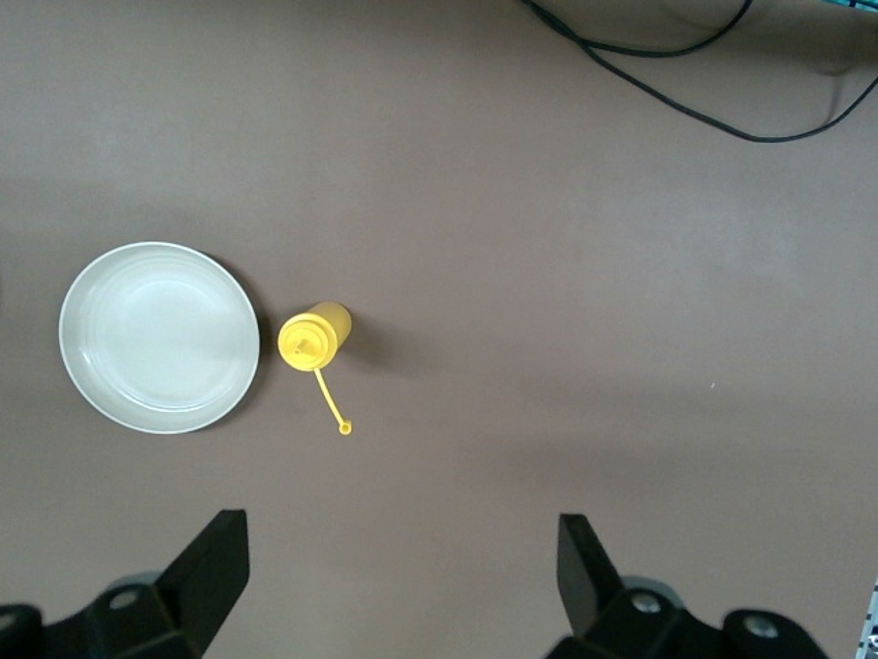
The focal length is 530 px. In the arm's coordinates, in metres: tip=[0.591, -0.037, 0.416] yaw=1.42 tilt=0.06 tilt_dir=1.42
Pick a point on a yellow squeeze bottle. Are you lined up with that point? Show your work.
Yellow squeeze bottle: pixel (312, 335)
Where the gripper would land: (407, 342)
Error right in the picture ~ -0.074 m
Error up in the picture ~ 0.028 m
Picture right, in the arm's axes = (cos(yaw), sin(yaw)) = (cos(1.42), sin(1.42)) = (0.150, 0.989)
Picture up, in the arm's axes = (-sin(yaw), cos(yaw)) = (-0.989, 0.150)
Move = error right * picture right + error up * picture up = -0.074 * (0.150, 0.989) + 0.028 * (-0.989, 0.150) = (-0.039, -0.069) m
Goal = tip + move = (0.591, -0.037) + (-0.039, -0.069) = (0.552, -0.106) m
Distance to move = sqrt((-0.039)**2 + (-0.069)**2) = 0.079 m
Lined up (within 0.02 m)? 0.079 >= 0.02, so no
